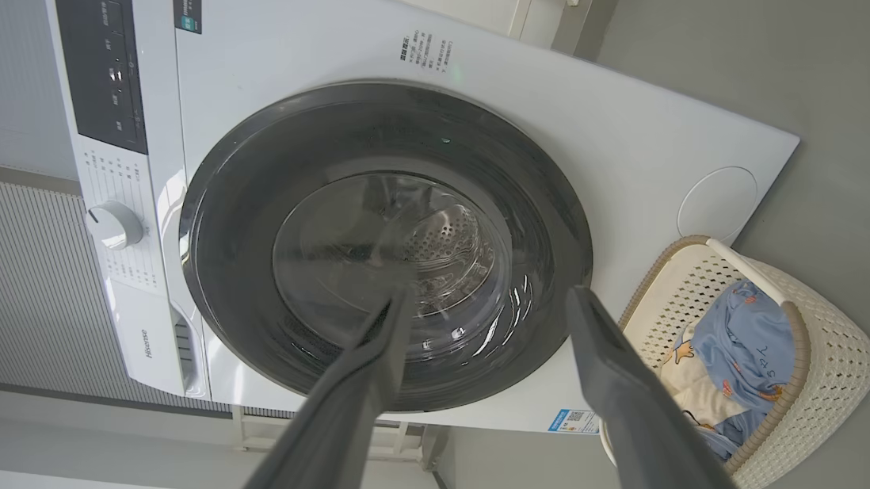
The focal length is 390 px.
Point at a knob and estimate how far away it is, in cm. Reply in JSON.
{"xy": [110, 219], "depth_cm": 41.0}
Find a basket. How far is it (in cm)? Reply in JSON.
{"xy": [698, 265], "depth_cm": 48.9}
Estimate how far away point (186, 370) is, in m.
0.536
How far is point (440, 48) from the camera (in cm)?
36.5
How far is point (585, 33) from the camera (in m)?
1.017
